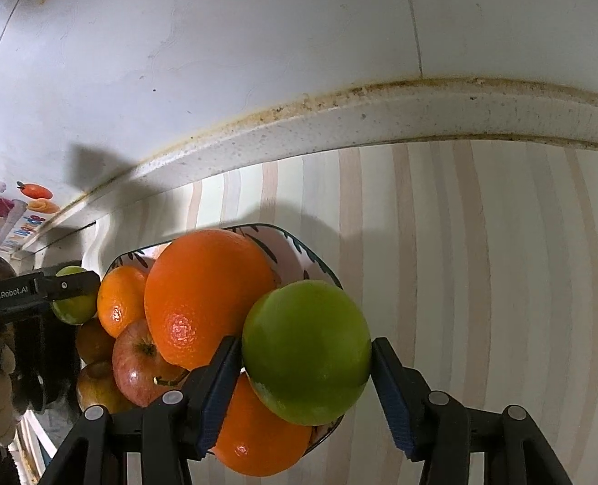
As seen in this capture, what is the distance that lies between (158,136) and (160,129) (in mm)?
10

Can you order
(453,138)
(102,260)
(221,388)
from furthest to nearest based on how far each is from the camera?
(102,260), (453,138), (221,388)

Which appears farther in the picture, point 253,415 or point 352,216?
point 352,216

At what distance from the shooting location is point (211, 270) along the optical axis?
5.03 inches

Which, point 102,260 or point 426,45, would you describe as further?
point 102,260

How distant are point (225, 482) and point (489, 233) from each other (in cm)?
27.4

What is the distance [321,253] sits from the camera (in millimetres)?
186

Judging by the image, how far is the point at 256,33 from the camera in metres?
0.119

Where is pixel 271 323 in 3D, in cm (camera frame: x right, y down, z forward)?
(-1.0, 2.8, 9.7)

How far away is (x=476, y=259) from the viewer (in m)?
0.145

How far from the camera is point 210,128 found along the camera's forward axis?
20.1 centimetres

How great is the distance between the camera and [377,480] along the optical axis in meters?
0.128

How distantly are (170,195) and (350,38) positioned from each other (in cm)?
22.5

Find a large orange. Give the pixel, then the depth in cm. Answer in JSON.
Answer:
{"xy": [205, 294], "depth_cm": 12.3}

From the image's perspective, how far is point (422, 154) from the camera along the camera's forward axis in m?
0.175

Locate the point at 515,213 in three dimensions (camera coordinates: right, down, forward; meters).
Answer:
(0.137, -0.023, 0.140)

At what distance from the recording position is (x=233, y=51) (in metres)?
0.131

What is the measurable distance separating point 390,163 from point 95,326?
283mm
